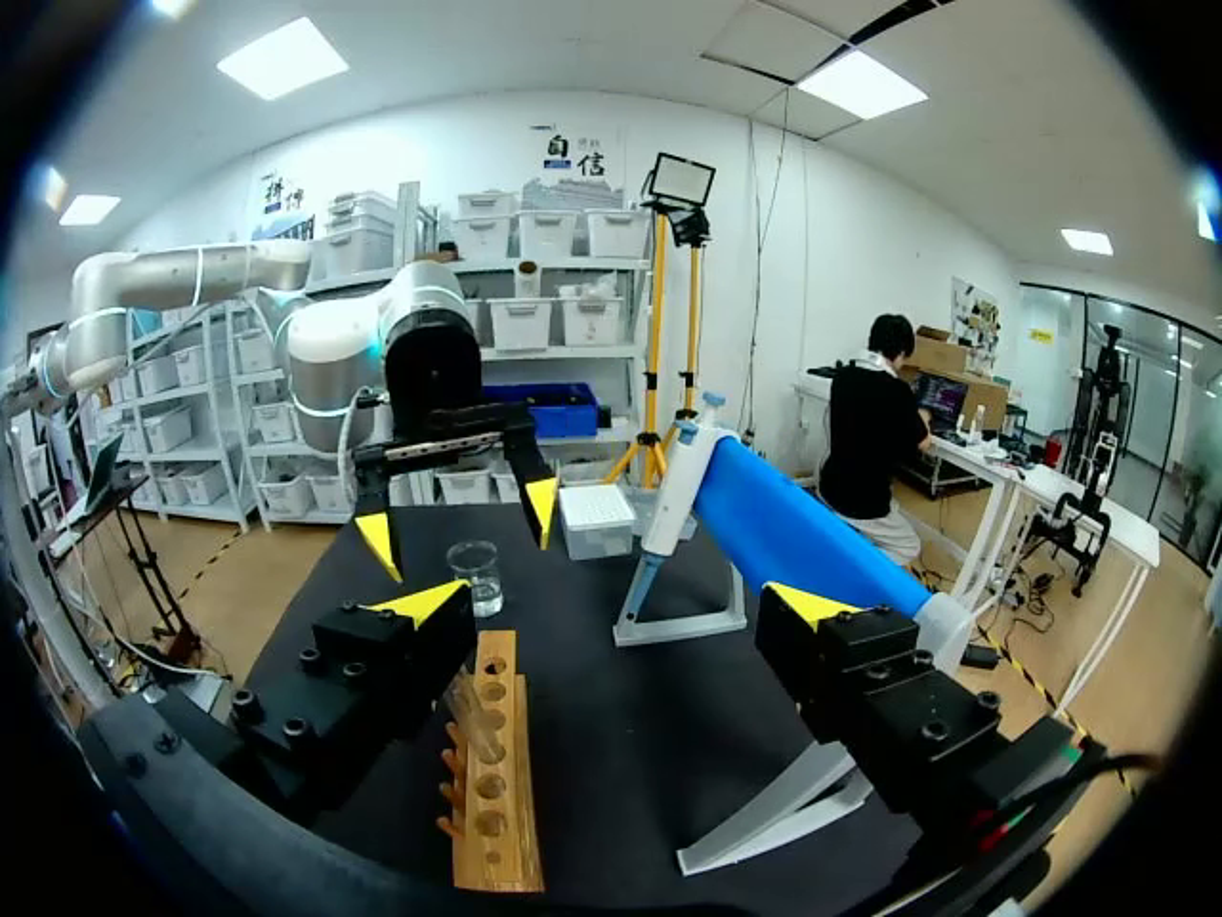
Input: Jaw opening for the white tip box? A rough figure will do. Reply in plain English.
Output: About 110 millimeters.
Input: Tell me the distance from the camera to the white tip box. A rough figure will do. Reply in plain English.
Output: Roughly 606 millimeters from the viewpoint.
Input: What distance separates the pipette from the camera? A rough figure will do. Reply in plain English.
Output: The depth is 322 millimeters.
